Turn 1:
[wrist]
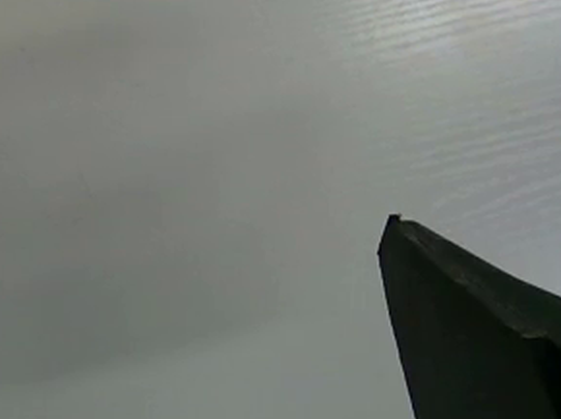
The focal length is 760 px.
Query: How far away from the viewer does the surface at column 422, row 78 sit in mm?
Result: Roughly 295mm.
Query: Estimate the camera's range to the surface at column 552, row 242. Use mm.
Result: About 309mm.
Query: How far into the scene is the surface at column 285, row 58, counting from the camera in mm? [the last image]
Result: Estimated at 293mm.
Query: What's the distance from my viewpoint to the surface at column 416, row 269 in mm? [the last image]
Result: The camera is 131mm from the surface at column 416, row 269.
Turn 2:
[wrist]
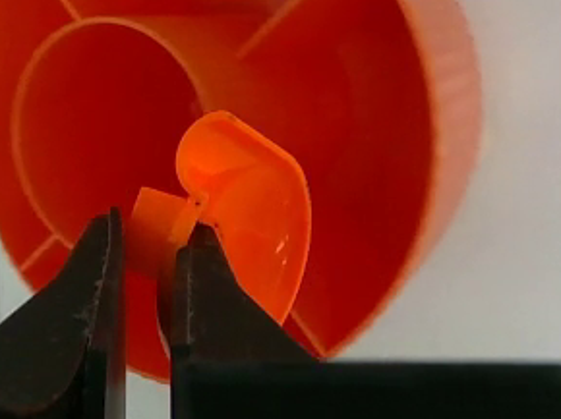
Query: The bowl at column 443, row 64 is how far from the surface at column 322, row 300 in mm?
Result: I get 69mm.
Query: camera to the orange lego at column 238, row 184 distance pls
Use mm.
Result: Looks like 150mm.
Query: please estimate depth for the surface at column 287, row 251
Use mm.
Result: Close to 152mm.
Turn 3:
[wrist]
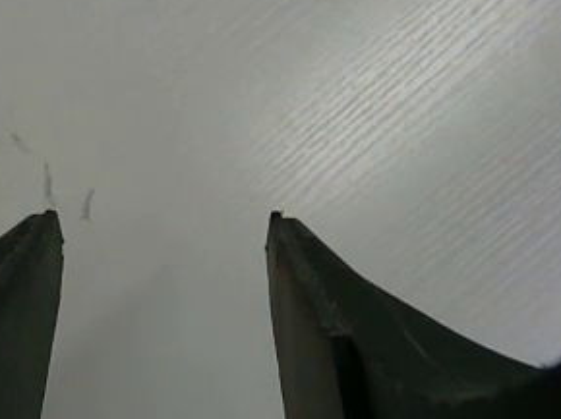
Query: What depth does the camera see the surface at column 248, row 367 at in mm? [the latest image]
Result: I'd estimate 295mm.
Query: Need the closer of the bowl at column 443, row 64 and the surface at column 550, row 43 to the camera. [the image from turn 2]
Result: the bowl at column 443, row 64
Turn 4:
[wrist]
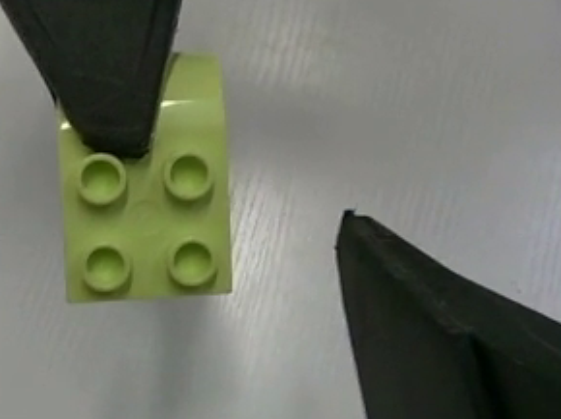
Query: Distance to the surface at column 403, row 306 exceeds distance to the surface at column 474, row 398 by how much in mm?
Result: 26mm, approximately.
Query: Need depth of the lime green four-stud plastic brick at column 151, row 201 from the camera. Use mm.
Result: 136mm, roughly.
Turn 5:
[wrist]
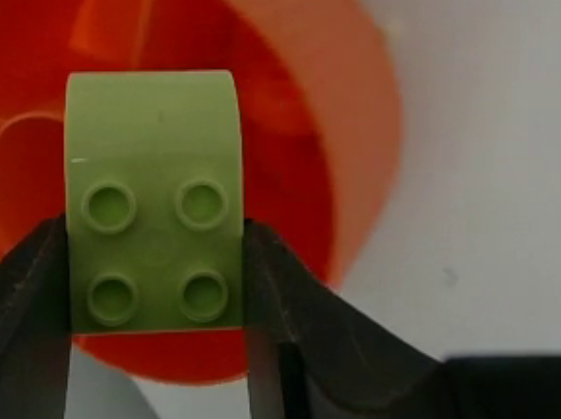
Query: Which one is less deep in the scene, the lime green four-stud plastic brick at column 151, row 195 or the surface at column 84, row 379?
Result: Going with the lime green four-stud plastic brick at column 151, row 195.
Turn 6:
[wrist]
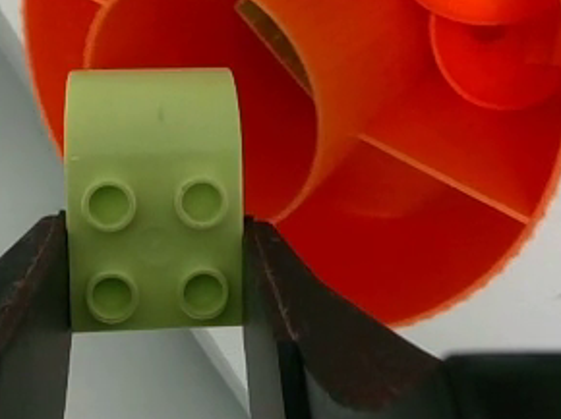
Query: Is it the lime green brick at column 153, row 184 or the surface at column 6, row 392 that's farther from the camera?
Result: That's the lime green brick at column 153, row 184.
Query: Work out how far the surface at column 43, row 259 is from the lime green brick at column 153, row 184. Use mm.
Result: Close to 26mm.
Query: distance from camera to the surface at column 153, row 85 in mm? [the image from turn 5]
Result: Estimated at 131mm.
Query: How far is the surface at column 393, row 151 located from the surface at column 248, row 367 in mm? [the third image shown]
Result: They're about 101mm apart.
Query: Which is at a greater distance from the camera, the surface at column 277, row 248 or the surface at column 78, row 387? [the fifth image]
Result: The farther one is the surface at column 78, row 387.
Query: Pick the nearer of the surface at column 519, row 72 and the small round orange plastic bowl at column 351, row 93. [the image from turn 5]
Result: The small round orange plastic bowl at column 351, row 93 is nearer.
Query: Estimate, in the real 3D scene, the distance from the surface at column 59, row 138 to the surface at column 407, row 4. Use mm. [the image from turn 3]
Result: Just about 148mm.
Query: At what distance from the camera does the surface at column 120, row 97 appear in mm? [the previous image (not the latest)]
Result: That's 129mm.
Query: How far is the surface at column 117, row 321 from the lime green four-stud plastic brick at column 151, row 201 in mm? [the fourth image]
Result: roughly 226mm
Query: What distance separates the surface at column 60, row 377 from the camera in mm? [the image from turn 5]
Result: Approximately 122mm.
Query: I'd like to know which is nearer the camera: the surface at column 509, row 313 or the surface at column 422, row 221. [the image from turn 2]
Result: Going with the surface at column 422, row 221.
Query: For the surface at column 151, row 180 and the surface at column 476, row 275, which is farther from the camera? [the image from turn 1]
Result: The surface at column 151, row 180 sits farther back.
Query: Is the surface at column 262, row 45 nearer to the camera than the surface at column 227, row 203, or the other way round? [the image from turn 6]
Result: Pretty sure it's the surface at column 227, row 203.
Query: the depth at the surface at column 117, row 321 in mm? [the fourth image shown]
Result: Somewhere near 349mm.
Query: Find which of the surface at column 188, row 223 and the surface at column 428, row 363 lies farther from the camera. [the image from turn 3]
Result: It's the surface at column 188, row 223.
